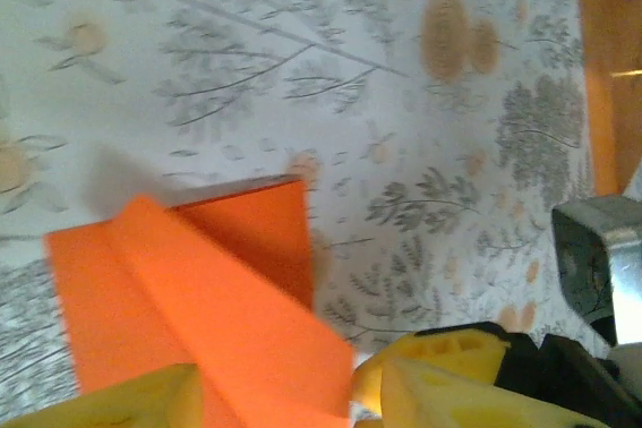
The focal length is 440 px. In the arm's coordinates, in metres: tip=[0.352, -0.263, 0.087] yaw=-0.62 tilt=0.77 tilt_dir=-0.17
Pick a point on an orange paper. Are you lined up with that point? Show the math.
Orange paper: pixel (200, 299)
Going straight down, the gripper lands at: (158, 307)
Error right in the image ≈ 0.012 m
Error up in the image ≈ 0.002 m
Image right, in the arm's axes = (cos(yaw), sin(yaw)) = (cos(-0.62), sin(-0.62)) = (0.814, -0.581)
Image up, in the arm's axes = (-sin(yaw), cos(yaw)) = (0.581, 0.814)
Move = error right · image right + error up · image up = 0.012 · (0.814, -0.581) + 0.002 · (0.581, 0.814) = (0.011, -0.005) m
Goal = tip + move = (0.352, -0.263) + (0.011, -0.005) = (0.363, -0.268) m
Length of the move = √(0.011² + (-0.005)²) = 0.012 m
Lined up (within 0.02 m)? 0.012 < 0.02, so yes
